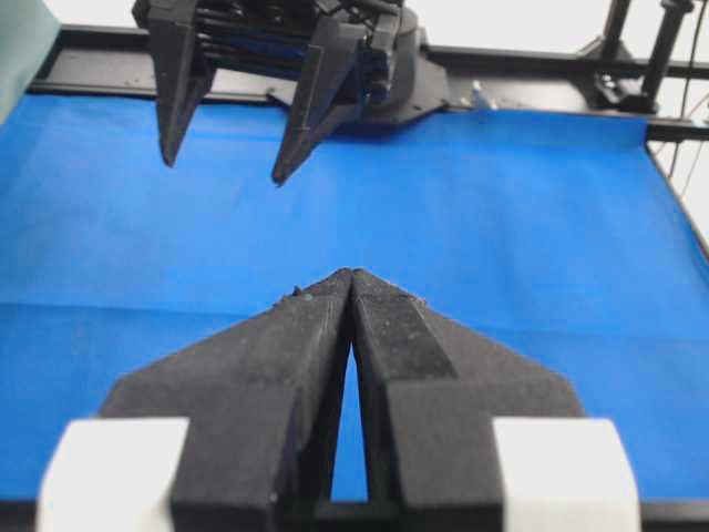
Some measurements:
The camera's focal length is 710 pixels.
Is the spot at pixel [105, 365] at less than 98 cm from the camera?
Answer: Yes
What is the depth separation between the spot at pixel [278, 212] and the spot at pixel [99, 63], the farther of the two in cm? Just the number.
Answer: 19.6
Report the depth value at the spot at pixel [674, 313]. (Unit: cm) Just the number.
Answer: 54.3
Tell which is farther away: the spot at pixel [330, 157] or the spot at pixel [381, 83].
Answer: spot at pixel [330, 157]
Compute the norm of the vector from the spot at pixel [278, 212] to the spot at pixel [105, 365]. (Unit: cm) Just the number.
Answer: 20.8
